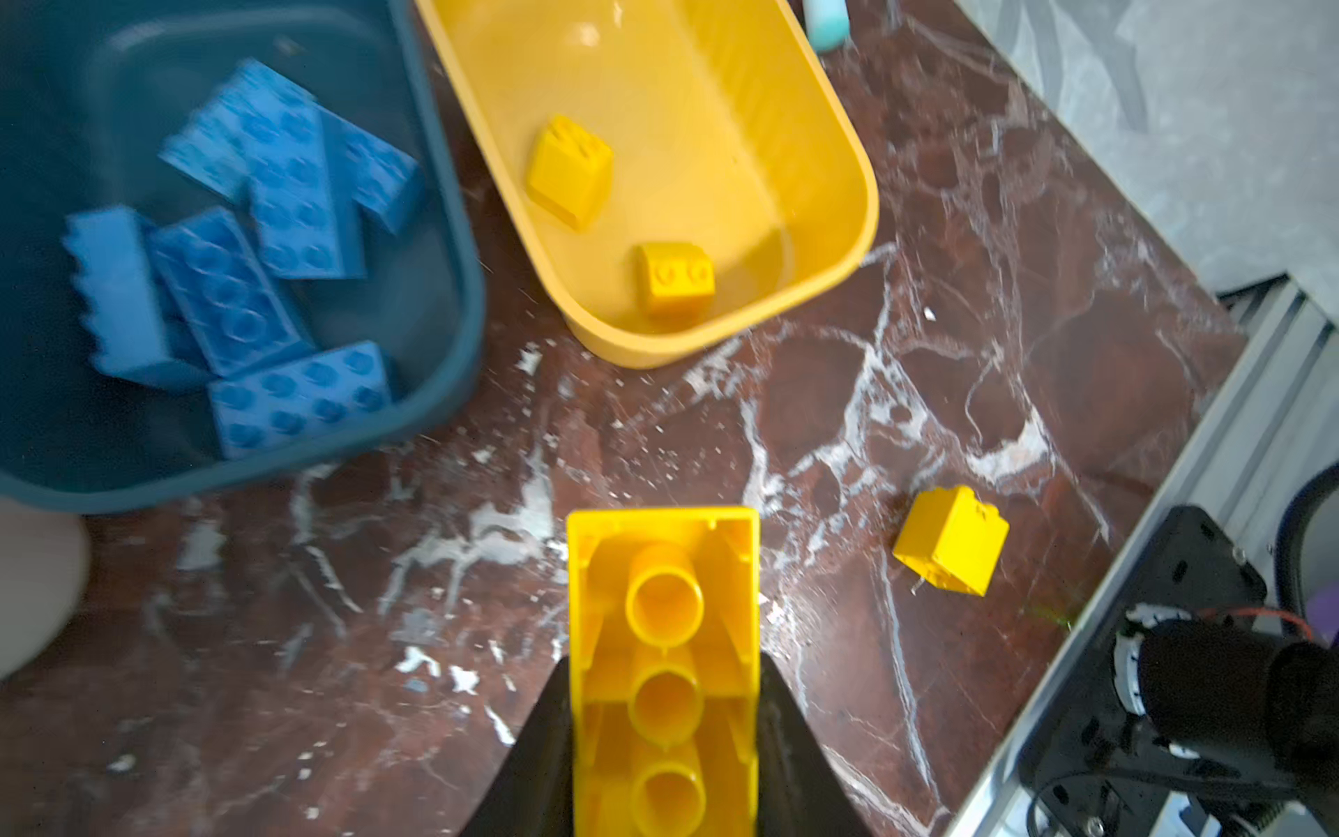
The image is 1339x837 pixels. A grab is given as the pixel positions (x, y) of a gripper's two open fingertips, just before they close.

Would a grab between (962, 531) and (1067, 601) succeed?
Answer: No

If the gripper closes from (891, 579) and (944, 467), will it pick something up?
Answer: Yes

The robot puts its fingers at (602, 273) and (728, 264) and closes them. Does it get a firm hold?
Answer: Yes

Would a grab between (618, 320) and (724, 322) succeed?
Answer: No

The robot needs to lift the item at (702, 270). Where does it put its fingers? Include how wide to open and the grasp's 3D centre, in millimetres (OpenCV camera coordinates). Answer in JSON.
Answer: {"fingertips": [[617, 282], [721, 287]], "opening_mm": 57, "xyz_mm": [2, -66, 252]}

